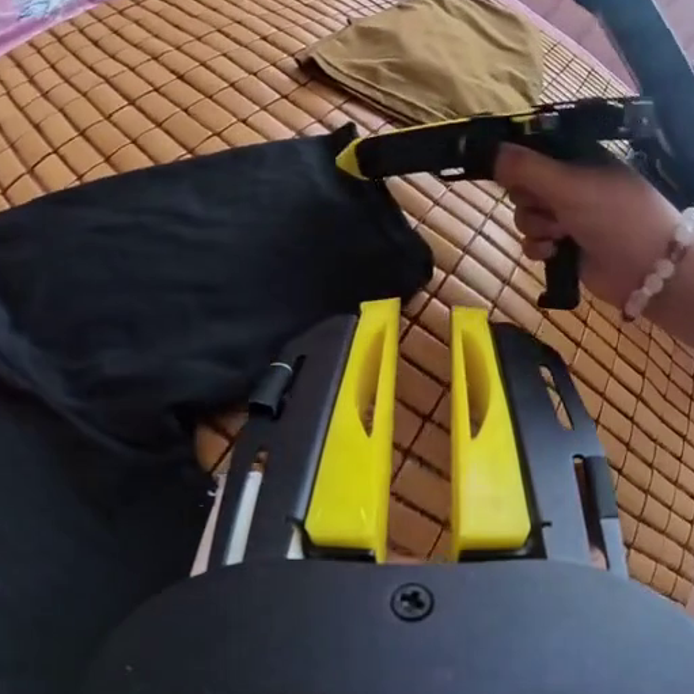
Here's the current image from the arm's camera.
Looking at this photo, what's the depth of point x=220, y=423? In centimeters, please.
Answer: 24.9
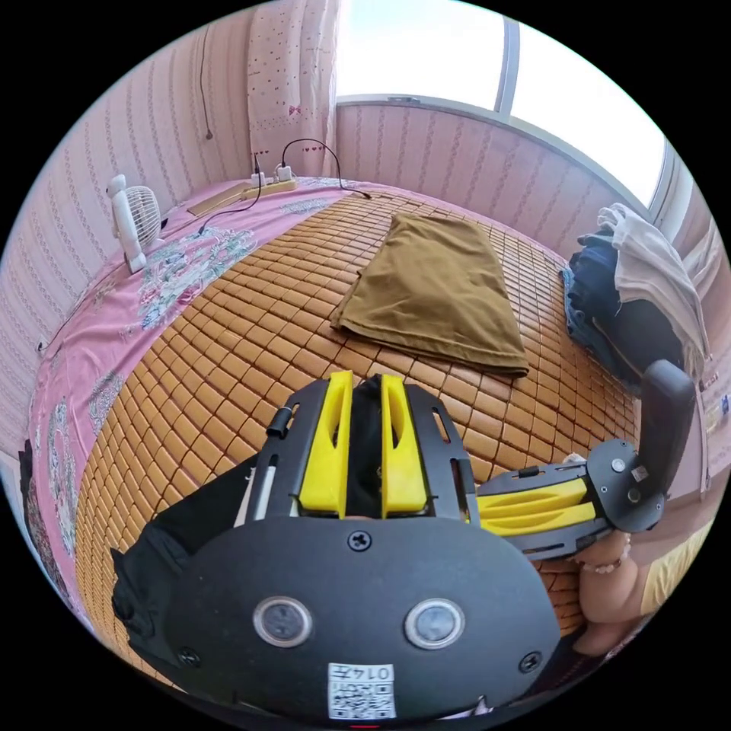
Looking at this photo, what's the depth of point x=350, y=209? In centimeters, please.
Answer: 52.9
